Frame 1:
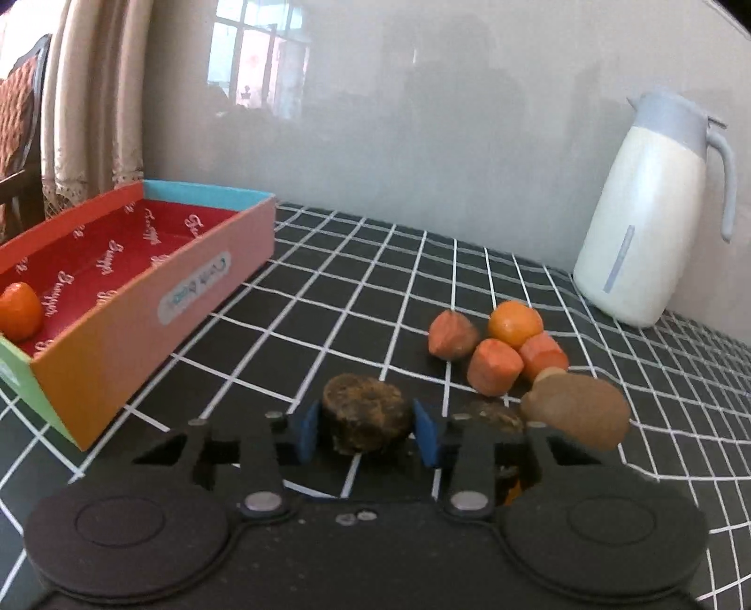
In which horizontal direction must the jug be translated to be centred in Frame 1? Left
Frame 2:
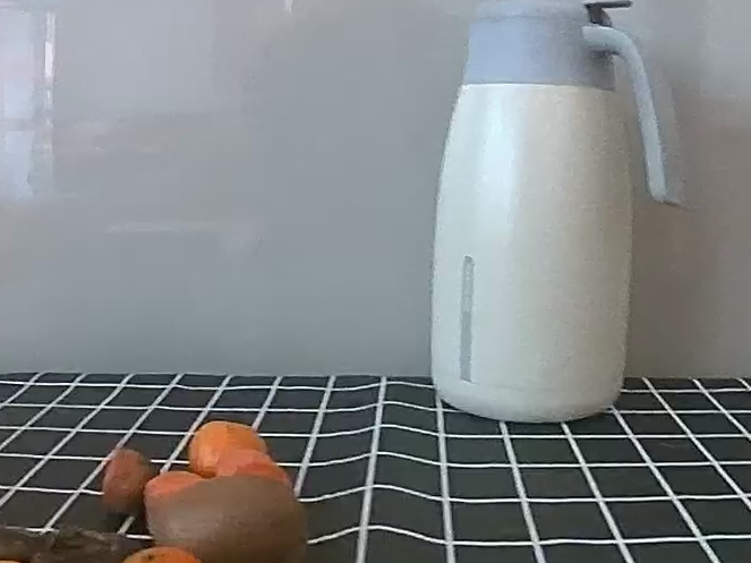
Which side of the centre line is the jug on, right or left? Right
